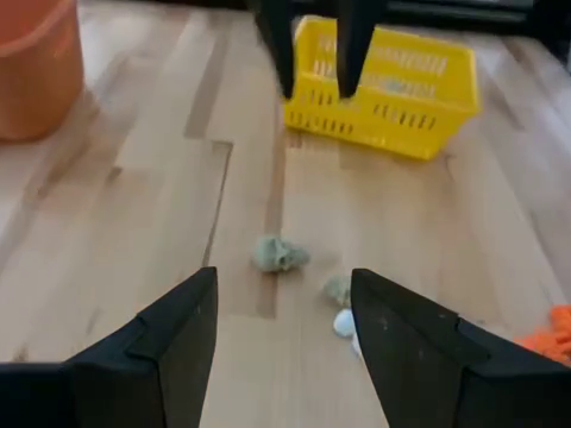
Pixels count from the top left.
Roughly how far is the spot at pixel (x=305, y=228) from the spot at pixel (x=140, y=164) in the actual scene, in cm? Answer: 13
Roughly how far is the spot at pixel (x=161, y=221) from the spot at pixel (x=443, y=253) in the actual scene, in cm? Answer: 19
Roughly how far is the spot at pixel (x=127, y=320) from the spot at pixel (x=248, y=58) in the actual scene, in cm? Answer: 31
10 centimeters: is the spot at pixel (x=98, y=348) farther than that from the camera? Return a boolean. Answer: False
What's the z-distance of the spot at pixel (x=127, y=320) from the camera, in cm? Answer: 20
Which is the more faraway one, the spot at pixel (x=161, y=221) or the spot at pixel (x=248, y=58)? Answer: spot at pixel (x=248, y=58)
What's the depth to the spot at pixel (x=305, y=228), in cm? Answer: 26
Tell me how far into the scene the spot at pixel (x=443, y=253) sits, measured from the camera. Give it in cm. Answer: 26
